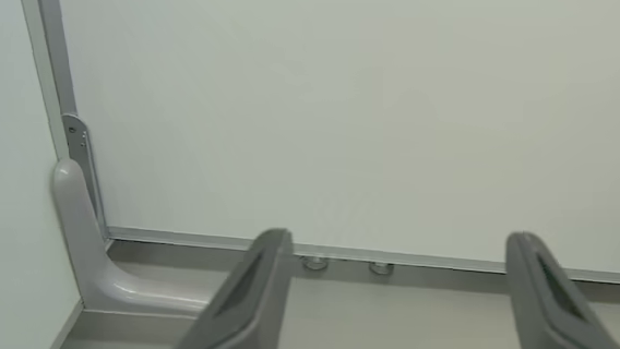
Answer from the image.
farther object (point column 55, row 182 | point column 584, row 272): point column 584, row 272
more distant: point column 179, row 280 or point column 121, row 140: point column 179, row 280
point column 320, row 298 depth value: 77.0 centimetres
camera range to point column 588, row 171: 65.1 centimetres
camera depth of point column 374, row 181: 68.1 centimetres
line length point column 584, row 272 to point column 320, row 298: 39.2 centimetres
